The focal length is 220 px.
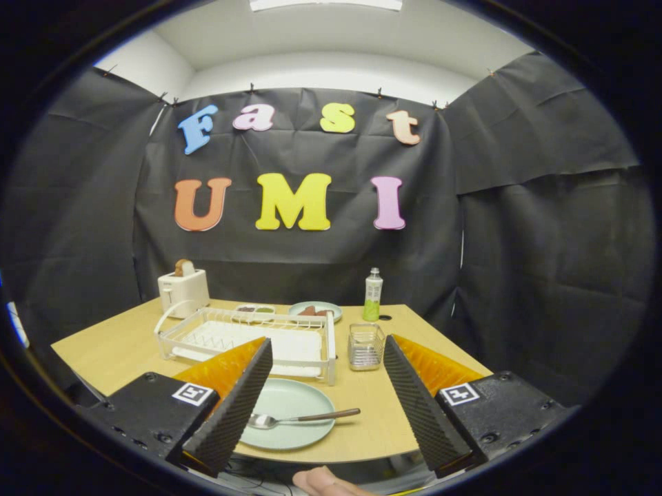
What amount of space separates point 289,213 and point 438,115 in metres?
1.230

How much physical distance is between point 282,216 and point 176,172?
67.4 centimetres

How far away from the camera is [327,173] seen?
1.050m

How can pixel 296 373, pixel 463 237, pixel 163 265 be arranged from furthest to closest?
pixel 463 237 → pixel 163 265 → pixel 296 373

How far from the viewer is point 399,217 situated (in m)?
1.061

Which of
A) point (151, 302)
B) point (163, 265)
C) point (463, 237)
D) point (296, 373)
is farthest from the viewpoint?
point (463, 237)

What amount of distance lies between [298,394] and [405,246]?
92.9 centimetres

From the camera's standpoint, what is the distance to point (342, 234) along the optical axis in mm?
1043

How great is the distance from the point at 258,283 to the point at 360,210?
62.6 centimetres

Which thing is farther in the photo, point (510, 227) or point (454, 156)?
point (454, 156)

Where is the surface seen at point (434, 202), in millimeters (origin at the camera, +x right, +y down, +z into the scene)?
(555, -282, 1085)

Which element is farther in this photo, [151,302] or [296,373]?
[151,302]

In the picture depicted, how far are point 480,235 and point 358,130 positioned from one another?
0.914 meters

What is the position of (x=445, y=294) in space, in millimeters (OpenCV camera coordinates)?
(621, 285, 1062)

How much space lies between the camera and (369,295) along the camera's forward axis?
2.507 feet

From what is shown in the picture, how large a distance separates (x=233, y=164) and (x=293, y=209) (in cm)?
42.0

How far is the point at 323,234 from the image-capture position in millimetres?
1039

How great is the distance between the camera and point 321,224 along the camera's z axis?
3.409 feet

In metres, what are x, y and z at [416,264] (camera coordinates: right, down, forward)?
(0.438, 0.093, 1.073)

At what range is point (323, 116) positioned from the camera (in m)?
1.042

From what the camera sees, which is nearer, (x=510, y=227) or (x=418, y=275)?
(x=510, y=227)

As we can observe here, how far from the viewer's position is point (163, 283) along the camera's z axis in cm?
56.7

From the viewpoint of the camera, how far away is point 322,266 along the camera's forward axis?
103.0cm
